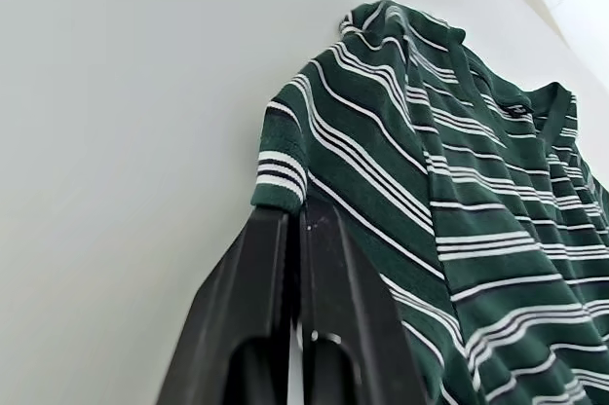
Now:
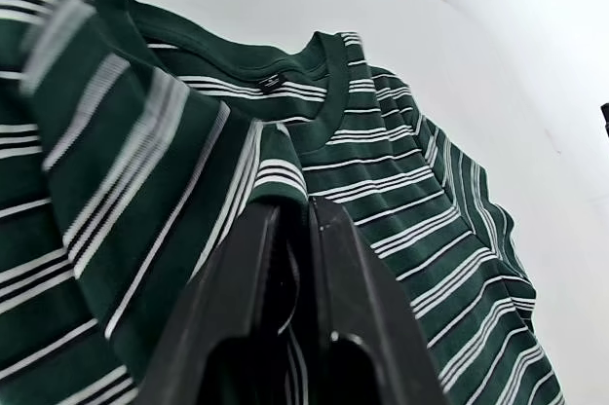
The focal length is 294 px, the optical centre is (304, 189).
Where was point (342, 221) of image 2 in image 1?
on the gripper
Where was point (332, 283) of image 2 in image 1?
on the gripper
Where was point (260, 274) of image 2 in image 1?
on the gripper
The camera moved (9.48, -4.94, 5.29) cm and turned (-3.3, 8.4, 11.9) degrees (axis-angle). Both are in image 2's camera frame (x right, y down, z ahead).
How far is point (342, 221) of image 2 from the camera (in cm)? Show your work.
Match in image 1: it moves with the camera, so can't triangulate
Estimated depth ≈ 7.4 cm
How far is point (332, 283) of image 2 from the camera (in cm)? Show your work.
Match in image 1: it moves with the camera, so can't triangulate
Estimated depth ≈ 5.8 cm
